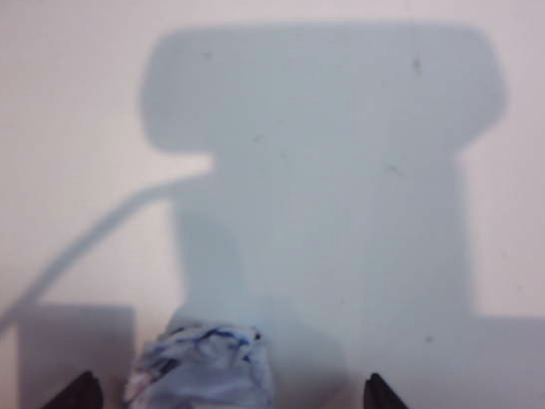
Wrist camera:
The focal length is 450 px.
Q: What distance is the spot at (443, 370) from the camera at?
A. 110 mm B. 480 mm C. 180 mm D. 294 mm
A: A
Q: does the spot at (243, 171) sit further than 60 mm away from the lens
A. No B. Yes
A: B
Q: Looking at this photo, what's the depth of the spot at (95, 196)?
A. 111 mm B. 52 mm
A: A
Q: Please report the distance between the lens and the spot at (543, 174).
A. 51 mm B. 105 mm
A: B
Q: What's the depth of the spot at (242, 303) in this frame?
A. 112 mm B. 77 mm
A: A
